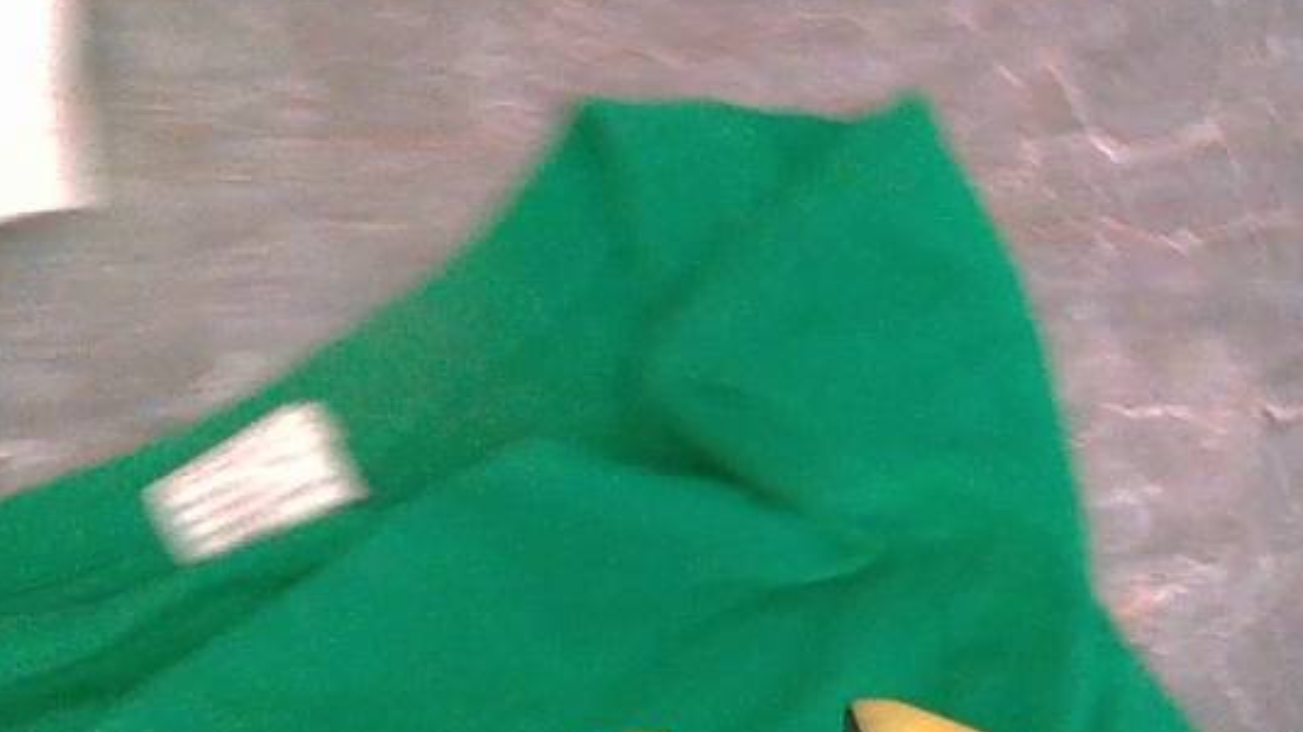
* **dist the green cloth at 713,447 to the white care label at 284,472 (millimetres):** 82
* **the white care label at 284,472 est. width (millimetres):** 20
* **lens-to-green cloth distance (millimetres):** 186
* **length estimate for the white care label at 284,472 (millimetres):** 38
